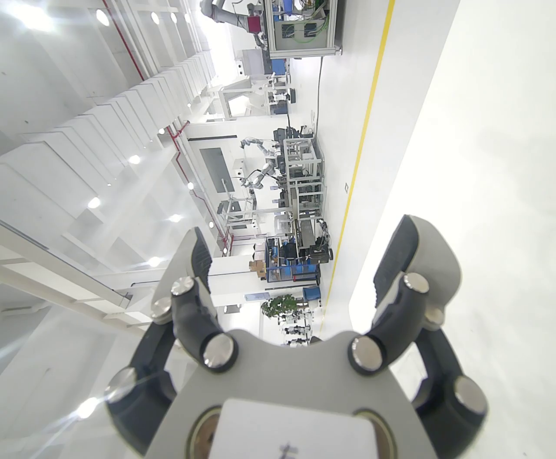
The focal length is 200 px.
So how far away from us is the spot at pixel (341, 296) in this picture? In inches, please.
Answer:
141.7 inches
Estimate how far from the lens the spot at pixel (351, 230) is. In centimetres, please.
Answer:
275.9 centimetres
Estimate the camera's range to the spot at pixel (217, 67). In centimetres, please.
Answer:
598.4 centimetres
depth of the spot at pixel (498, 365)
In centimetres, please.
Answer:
21.6 centimetres
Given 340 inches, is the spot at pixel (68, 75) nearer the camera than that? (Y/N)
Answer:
Y
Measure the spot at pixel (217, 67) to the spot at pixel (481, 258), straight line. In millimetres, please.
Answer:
7812 millimetres
